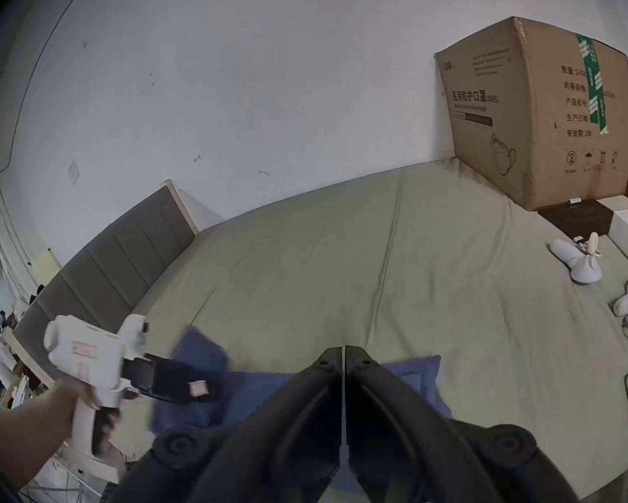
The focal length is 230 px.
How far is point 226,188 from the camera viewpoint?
120.0 cm

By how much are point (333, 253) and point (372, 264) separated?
0.407 feet

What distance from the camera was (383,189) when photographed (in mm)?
823

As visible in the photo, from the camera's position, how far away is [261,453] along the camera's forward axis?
0.04 m

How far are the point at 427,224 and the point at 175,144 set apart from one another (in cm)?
131.1

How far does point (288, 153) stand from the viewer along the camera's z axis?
105.2 centimetres

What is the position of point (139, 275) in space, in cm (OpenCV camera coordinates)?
(-83.1, 11.0, 90.8)

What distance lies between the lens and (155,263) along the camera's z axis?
1.01 metres

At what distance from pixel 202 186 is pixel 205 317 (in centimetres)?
90.7

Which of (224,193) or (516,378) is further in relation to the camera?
(224,193)

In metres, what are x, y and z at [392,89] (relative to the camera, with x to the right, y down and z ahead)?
(0.318, -0.704, 0.808)

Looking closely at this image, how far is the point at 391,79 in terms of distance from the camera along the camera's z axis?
78.5 cm

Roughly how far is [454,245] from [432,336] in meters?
0.23

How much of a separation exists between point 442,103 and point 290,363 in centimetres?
112.6

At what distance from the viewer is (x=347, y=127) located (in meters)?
0.94

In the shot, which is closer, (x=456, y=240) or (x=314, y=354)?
(x=314, y=354)

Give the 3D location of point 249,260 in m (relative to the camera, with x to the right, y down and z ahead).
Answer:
(-0.210, 0.030, 0.736)

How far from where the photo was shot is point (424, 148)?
3.048 feet

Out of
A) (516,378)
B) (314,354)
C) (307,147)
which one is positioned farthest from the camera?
(307,147)

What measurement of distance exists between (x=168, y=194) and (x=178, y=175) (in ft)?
0.40

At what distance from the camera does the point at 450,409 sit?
0.21 meters

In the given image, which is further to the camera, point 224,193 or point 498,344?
point 224,193

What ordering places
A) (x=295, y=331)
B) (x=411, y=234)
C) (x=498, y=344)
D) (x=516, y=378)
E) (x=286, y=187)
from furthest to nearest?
(x=286, y=187)
(x=411, y=234)
(x=295, y=331)
(x=498, y=344)
(x=516, y=378)
